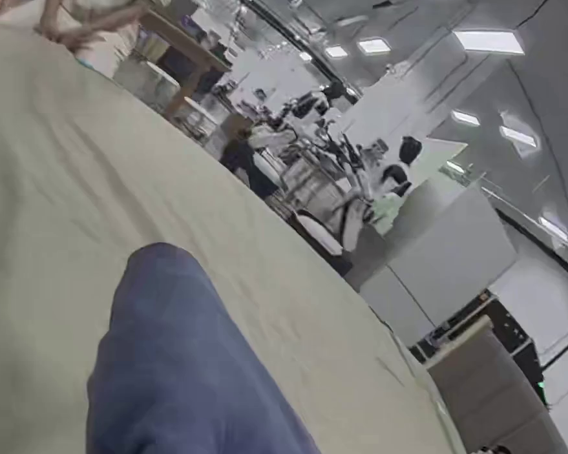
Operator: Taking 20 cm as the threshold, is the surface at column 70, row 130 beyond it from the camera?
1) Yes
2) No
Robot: 1
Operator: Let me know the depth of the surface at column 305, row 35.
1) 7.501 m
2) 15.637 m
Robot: 1
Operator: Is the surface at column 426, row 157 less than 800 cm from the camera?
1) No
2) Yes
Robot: 2
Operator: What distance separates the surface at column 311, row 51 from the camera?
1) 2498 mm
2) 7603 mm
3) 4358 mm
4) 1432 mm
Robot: 2
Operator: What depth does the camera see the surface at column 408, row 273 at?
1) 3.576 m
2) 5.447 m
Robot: 1
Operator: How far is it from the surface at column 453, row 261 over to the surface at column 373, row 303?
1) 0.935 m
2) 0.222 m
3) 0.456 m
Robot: 1
